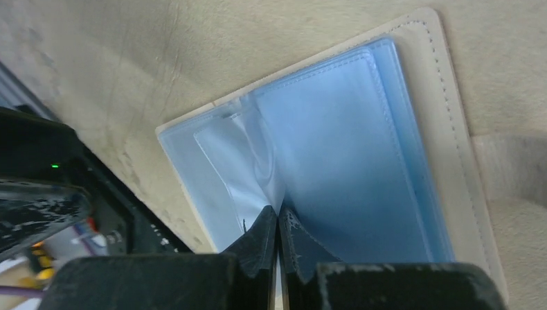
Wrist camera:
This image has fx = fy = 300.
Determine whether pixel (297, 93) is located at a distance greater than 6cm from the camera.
Yes.

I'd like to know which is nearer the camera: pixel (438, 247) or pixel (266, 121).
Pixel (438, 247).

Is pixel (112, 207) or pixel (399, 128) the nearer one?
Pixel (399, 128).

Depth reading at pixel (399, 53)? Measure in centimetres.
9.4cm.

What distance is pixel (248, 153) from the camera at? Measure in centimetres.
14.9cm.

